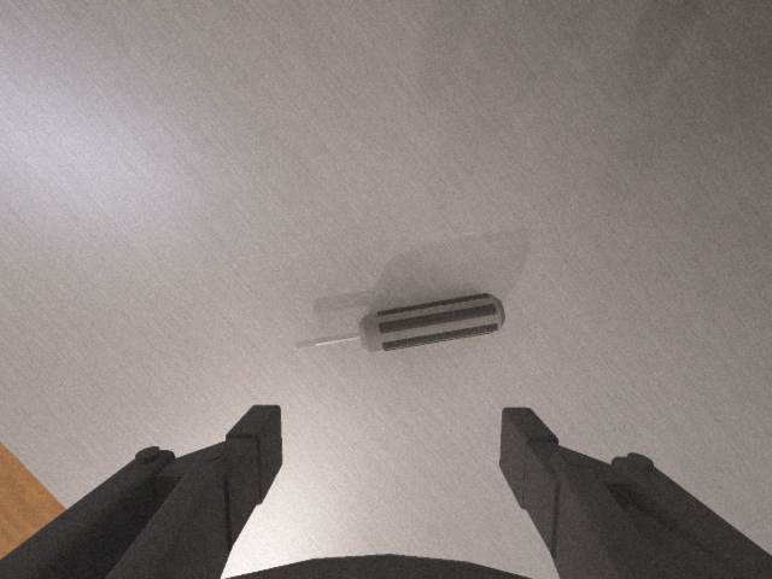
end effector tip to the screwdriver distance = 6 cm
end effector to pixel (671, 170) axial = 7 cm
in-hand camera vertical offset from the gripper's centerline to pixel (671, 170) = up: 10 cm
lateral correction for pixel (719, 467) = right
